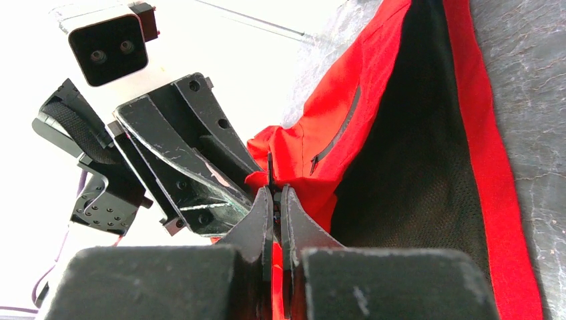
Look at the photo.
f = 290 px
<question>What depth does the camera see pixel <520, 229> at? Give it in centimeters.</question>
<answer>Approximately 15 centimeters.</answer>
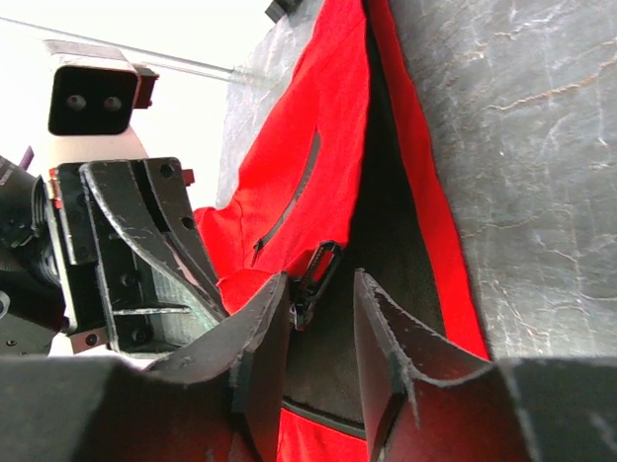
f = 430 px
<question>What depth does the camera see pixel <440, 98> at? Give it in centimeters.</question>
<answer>Approximately 22 centimeters.</answer>
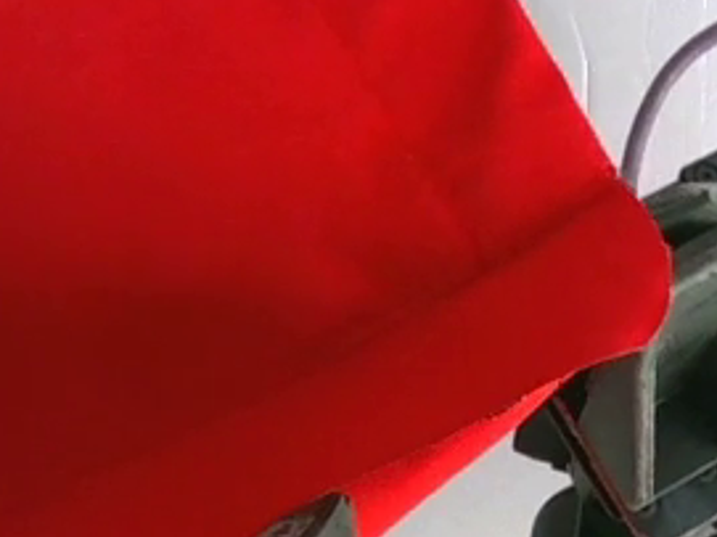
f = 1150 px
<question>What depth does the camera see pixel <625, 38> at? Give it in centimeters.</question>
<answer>Approximately 66 centimeters.</answer>
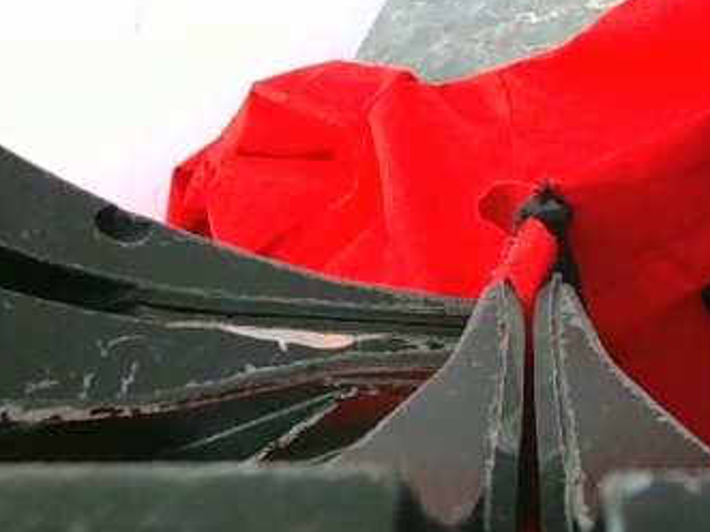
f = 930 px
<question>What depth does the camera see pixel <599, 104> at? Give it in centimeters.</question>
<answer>Approximately 42 centimeters.</answer>
